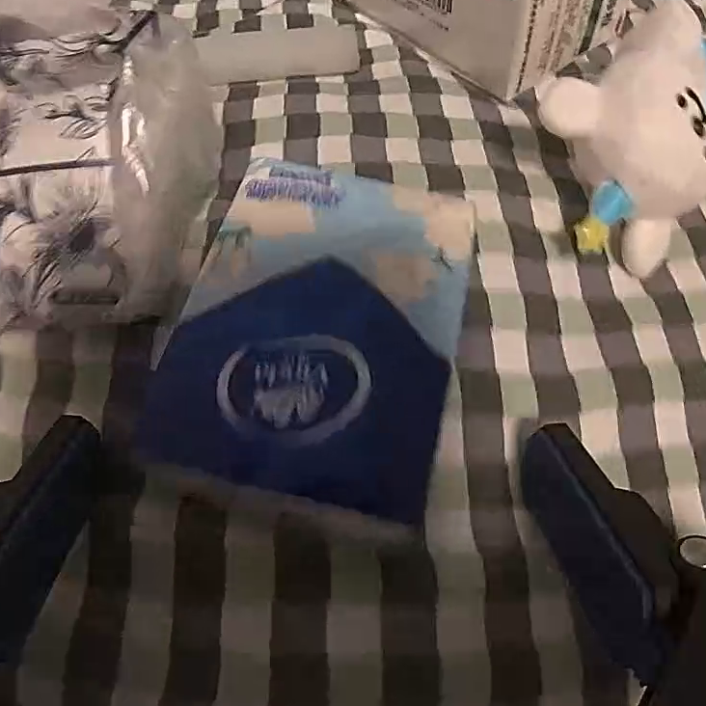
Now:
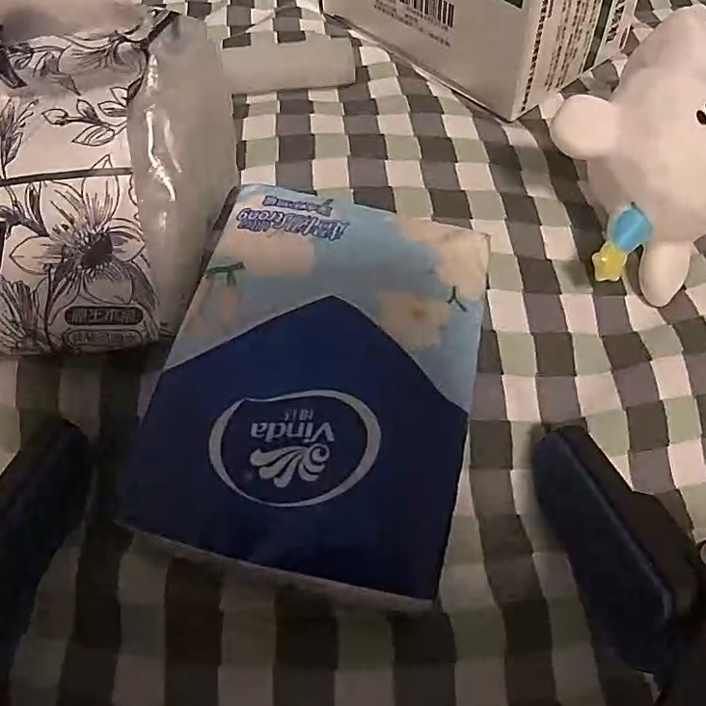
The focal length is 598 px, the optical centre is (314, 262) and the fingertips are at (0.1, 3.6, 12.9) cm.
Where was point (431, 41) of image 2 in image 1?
[431, 26]
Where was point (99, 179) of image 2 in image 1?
[85, 170]
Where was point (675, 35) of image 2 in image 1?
[661, 22]
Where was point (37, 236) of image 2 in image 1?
[29, 223]
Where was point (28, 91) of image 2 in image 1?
[21, 87]
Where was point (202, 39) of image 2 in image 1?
[181, 35]
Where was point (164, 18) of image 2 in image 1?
[143, 18]
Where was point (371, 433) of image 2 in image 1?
[361, 376]
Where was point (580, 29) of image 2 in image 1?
[573, 15]
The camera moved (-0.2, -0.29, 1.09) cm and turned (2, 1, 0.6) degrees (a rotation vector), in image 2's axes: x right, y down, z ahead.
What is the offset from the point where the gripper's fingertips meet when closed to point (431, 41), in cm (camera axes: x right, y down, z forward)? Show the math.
In image 1: (431, 26)
Lens distortion: too large to triangulate
Depth by eye ≈ 17.1 cm
Right of the camera ≈ 3.6 cm
Down from the camera ≈ -6.7 cm
Offset = (right, down, depth) - fingertips = (3.6, -6.7, 17.1) - (0.1, 3.6, 12.9) = (3.5, -10.3, 4.2) cm
Between the fingers? no
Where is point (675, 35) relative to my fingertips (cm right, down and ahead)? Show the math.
In image 1: (661, 22)
Lens distortion: too large to triangulate
Depth by eye ≈ 12.2 cm
Right of the camera ≈ 9.1 cm
Down from the camera ≈ -5.7 cm
Offset = (right, down, depth) - fingertips = (9.1, -5.7, 12.2) - (0.1, 3.6, 12.9) = (9.0, -9.3, -0.7) cm
Between the fingers? no
